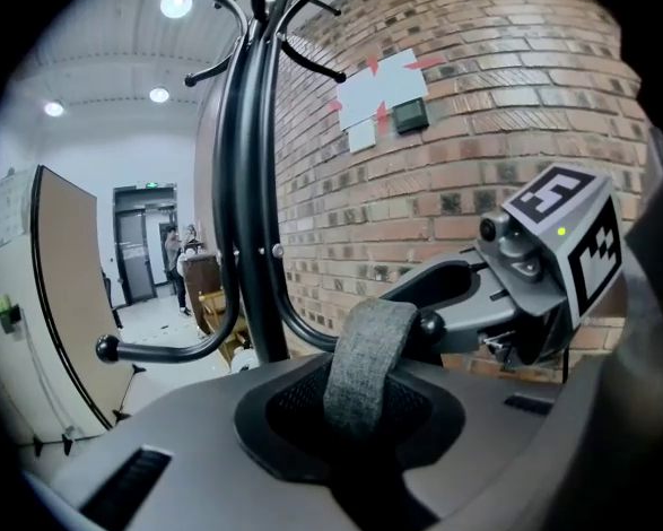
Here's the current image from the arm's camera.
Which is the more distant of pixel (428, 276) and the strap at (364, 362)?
Pixel (428, 276)
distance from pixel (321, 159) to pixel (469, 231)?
About 0.523 meters
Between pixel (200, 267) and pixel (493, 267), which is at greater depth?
Pixel (200, 267)
